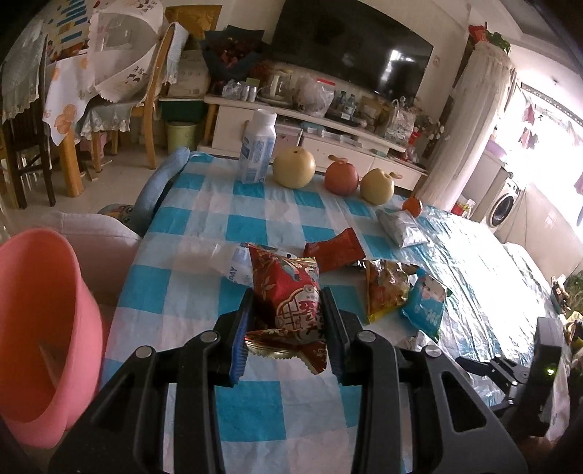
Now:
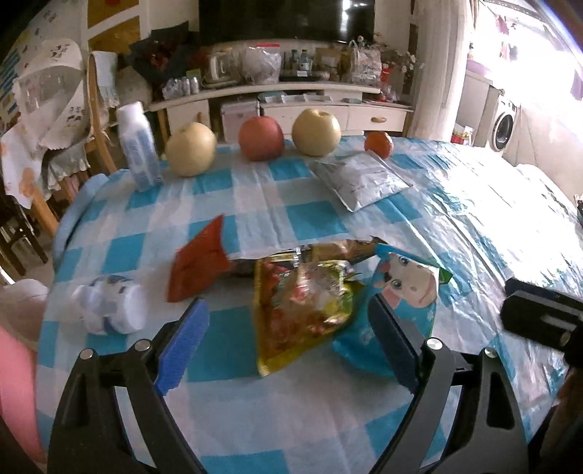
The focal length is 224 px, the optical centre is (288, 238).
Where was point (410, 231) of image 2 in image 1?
[427, 267]
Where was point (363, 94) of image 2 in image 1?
[390, 149]
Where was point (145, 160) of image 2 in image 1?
[261, 161]
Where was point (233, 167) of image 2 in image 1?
[320, 193]
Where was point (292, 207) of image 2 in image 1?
[366, 235]
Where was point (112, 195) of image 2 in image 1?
[208, 174]
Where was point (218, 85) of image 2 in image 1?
[271, 102]
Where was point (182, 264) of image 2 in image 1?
[325, 250]
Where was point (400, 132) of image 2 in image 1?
[411, 191]
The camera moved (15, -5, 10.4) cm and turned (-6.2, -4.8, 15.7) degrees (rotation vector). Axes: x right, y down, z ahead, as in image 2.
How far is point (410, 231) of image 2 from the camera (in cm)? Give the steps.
Same point in image 1: (427, 267)
Lens distortion: too large to triangulate
Estimated depth ≈ 22.7 cm
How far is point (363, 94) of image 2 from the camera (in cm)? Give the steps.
Same point in image 1: (390, 149)
Lens distortion: too large to triangulate
Estimated depth ≈ 125.8 cm
